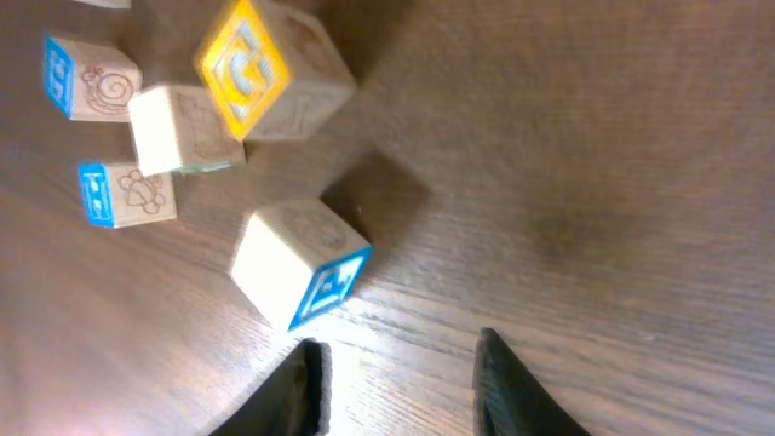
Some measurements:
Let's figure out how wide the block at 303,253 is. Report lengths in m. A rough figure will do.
0.04 metres.
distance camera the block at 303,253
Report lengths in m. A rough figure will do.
0.12 metres.
